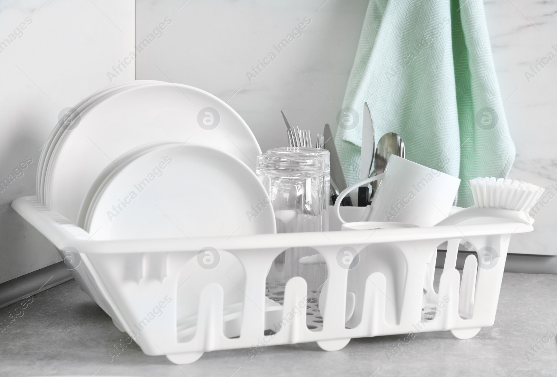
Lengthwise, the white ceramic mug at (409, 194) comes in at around 12.8 cm.
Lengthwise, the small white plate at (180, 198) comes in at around 17.2 cm.
